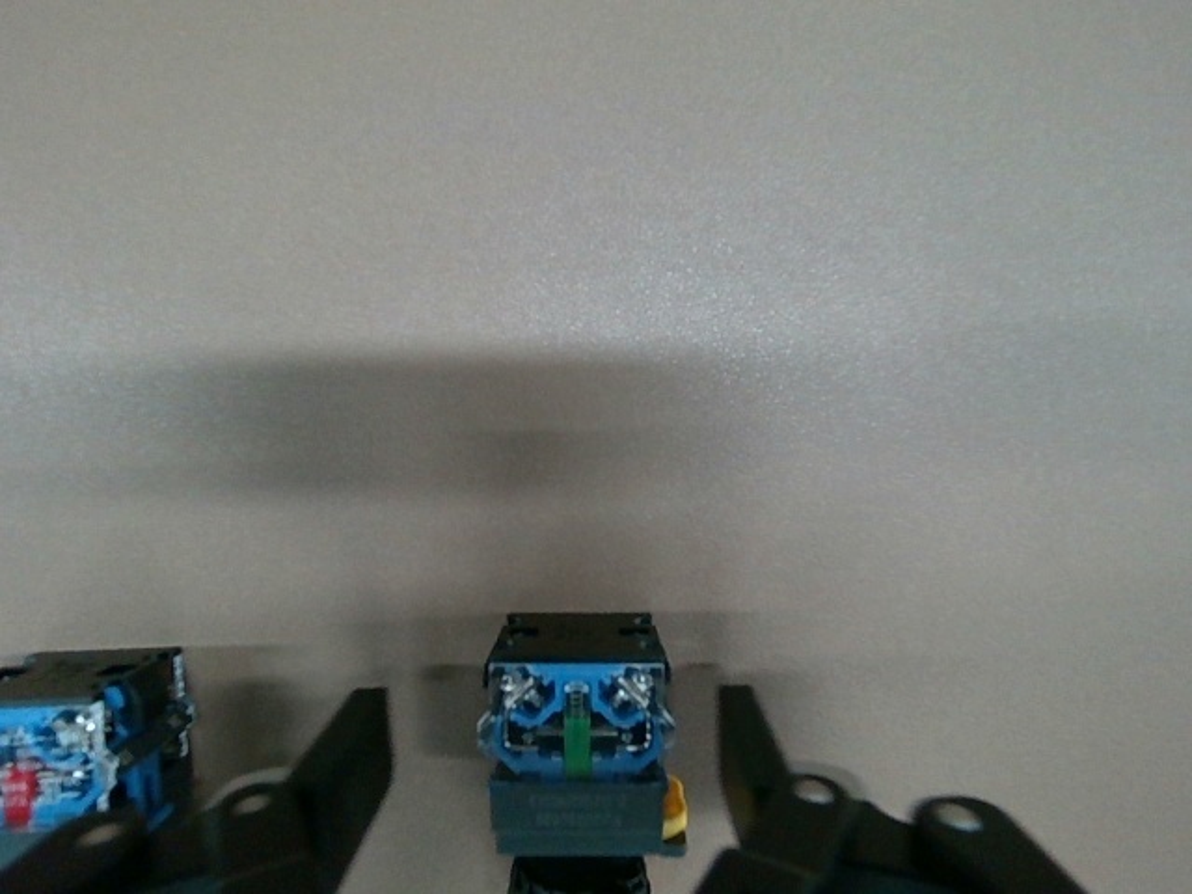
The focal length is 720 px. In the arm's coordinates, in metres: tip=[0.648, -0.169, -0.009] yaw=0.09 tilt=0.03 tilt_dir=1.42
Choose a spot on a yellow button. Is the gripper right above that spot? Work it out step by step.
Yellow button: at (675, 809)
Going straight down, the gripper lands at: (552, 712)
Error right in the picture ≈ 0.024 m
Error up in the picture ≈ -0.007 m
Picture right, in the arm's axes = (cos(yaw), sin(yaw)) = (cos(0.09), sin(0.09)) = (0.996, 0.090)
Picture up, in the arm's axes = (-sin(yaw), cos(yaw)) = (-0.090, 0.996)
Move = error right × picture right + error up × picture up = 0.024 × (0.996, 0.090) + (-0.007) × (-0.090, 0.996) = (0.025, -0.005) m
New position = tip + move = (0.648, -0.169) + (0.025, -0.005) = (0.673, -0.174) m
Length of the move = √(0.025² + (-0.005)²) = 0.025 m
Lined up (within 0.02 m)? 0.025 ≥ 0.02, so no
